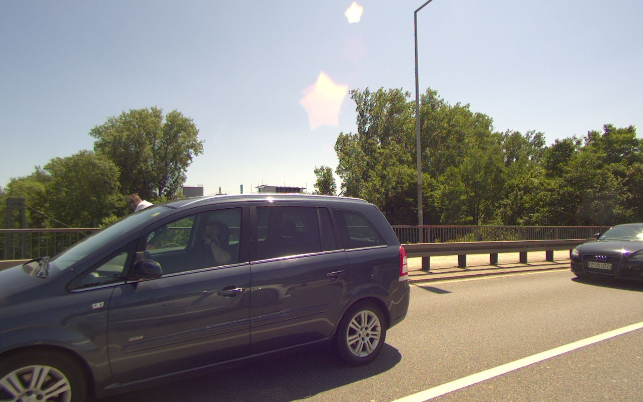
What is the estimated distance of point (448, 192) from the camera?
1785 inches

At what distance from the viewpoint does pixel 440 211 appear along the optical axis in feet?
145

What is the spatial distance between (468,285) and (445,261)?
2947 mm

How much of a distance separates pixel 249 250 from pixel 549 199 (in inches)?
1373

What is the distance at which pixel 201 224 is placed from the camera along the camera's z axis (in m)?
3.09

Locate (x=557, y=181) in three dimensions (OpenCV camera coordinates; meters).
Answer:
(17.55, -1.36, 29.66)

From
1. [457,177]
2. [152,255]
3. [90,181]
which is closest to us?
[152,255]

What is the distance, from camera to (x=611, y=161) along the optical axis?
92.7ft

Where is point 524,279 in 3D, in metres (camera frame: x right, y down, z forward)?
(4.51, 1.69, 8.81)

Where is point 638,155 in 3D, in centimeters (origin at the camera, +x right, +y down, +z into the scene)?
(2447, -334, 3103)

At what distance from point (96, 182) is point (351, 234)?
274 feet

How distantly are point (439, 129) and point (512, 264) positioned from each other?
65382 mm

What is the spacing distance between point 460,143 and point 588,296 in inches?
2470

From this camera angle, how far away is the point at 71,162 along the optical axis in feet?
245

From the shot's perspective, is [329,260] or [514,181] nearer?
[329,260]

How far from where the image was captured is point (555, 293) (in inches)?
288

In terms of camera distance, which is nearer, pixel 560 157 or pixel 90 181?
pixel 560 157

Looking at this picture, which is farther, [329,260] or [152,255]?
[329,260]

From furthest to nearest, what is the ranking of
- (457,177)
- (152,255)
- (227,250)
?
1. (457,177)
2. (227,250)
3. (152,255)

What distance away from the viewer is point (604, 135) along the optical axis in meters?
31.8

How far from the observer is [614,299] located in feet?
22.8

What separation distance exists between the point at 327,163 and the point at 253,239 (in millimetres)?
43068

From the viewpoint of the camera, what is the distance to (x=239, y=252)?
4.23m
